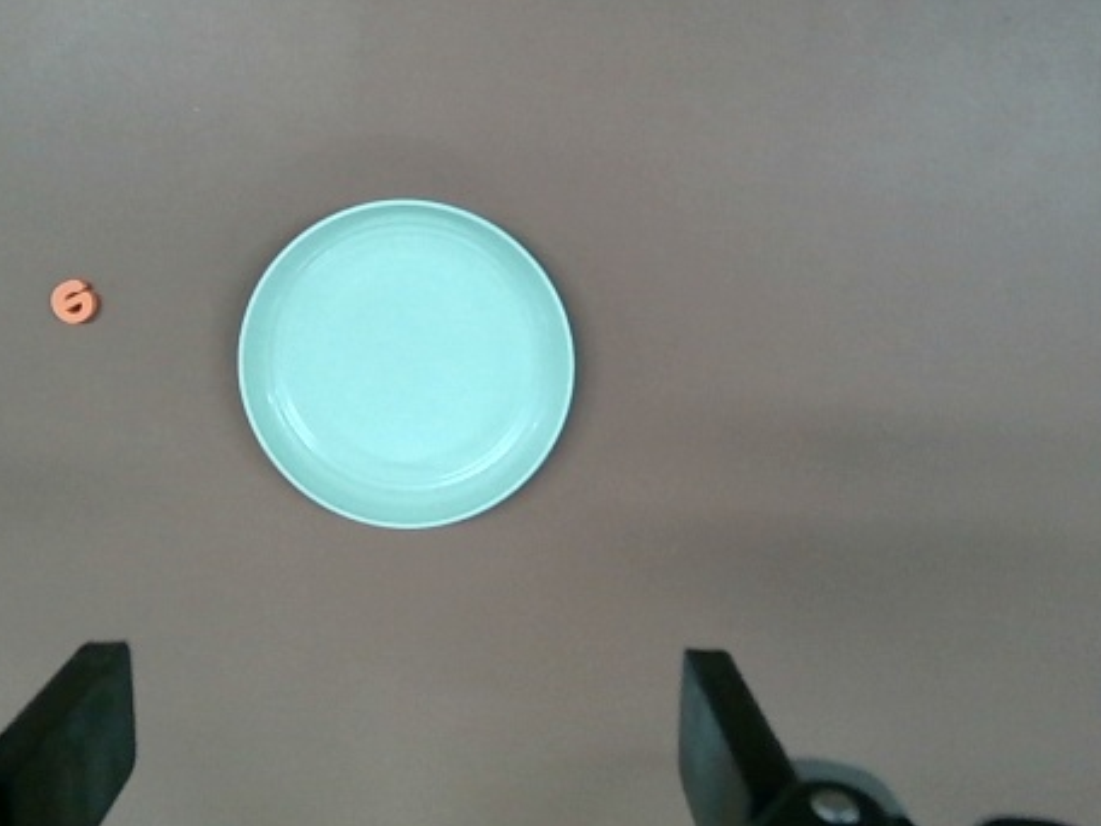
need width of the blue plate at (x=404, y=332)
Give it in millimeters. A rough figure will do. Return JSON. Answer: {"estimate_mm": 198}
Work out how far the blue plate at (x=404, y=332) is from the camera's viewpoint. Give it in millimeters. A rough figure will do. Return JSON. Answer: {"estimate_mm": 569}
